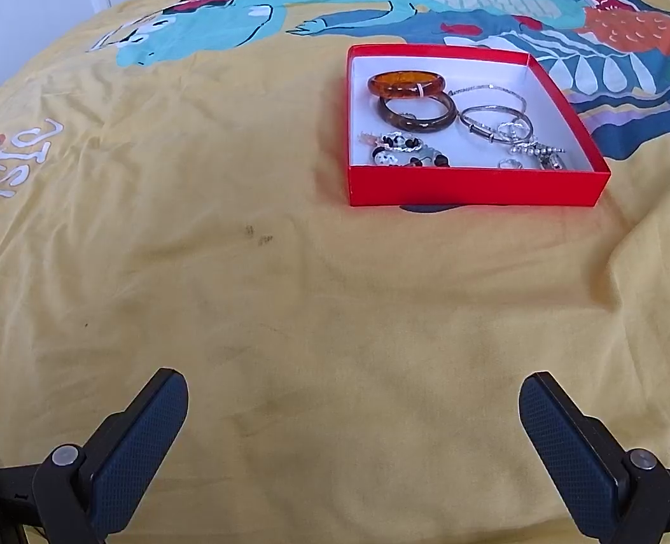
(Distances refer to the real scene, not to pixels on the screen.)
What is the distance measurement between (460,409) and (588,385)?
0.254ft

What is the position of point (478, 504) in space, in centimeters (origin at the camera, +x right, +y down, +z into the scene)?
(6.8, 11.3, 15.7)

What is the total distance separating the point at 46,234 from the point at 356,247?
28.3 centimetres

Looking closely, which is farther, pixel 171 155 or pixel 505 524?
pixel 171 155

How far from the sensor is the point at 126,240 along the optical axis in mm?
276

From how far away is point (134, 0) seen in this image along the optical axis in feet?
2.963

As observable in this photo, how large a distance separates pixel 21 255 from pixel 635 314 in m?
0.488

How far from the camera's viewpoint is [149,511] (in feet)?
0.527

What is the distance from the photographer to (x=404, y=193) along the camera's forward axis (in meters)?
0.265

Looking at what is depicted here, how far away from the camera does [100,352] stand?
0.216 meters

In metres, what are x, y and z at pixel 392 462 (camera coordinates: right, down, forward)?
(0.027, 0.092, 0.173)

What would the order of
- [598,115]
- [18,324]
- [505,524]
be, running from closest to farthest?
[505,524] < [18,324] < [598,115]

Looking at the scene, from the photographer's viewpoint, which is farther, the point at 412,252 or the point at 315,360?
the point at 412,252

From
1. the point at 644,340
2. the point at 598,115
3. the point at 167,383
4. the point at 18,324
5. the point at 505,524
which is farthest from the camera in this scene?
the point at 598,115

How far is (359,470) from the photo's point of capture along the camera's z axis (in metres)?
0.173

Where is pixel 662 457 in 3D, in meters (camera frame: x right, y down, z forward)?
(0.181, 0.107, 0.144)

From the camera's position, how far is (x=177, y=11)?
669 millimetres

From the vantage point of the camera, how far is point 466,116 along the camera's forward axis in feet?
1.099

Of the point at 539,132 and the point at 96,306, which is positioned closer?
the point at 96,306

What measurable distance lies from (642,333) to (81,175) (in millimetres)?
503

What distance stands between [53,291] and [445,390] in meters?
0.285

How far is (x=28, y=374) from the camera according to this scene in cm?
20.3

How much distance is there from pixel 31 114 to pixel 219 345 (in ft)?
1.854
